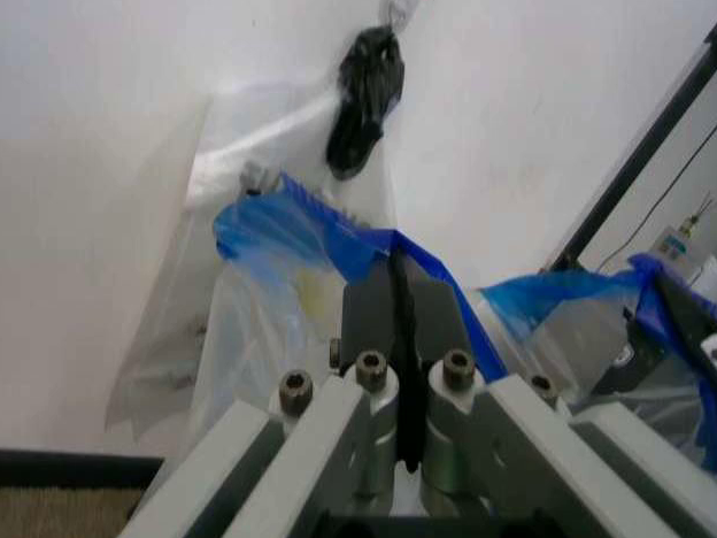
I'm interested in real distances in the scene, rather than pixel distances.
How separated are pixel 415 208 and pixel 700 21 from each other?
510 millimetres

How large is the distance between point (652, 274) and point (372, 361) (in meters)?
0.240

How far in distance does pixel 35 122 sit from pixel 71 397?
27.4 cm

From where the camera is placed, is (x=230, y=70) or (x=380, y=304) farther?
(x=230, y=70)

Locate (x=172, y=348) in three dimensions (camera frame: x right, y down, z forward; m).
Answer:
(-0.207, 0.067, 0.419)

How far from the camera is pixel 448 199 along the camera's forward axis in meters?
0.571

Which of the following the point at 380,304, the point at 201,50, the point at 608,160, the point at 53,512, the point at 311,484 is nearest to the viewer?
the point at 311,484

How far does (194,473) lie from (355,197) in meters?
0.417

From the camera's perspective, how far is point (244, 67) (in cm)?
38.4

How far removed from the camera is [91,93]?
34.5 cm

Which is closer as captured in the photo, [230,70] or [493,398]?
[493,398]

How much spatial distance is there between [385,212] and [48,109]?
35.4 cm

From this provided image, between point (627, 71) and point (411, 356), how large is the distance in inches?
27.06

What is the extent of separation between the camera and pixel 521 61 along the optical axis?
0.508m

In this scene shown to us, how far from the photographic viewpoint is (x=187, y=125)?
1.273ft

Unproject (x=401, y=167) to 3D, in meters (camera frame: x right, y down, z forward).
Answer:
(0.060, -0.104, 0.512)

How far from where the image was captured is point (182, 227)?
348 millimetres

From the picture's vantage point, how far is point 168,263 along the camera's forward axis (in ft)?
1.167

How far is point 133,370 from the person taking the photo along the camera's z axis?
39.2 centimetres

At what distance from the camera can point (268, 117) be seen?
1.244ft

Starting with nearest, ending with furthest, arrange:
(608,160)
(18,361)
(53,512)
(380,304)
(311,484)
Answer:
(311,484)
(380,304)
(18,361)
(53,512)
(608,160)

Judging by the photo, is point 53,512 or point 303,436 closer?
point 303,436

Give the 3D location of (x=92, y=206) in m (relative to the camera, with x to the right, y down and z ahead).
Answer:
(-0.276, -0.049, 0.388)
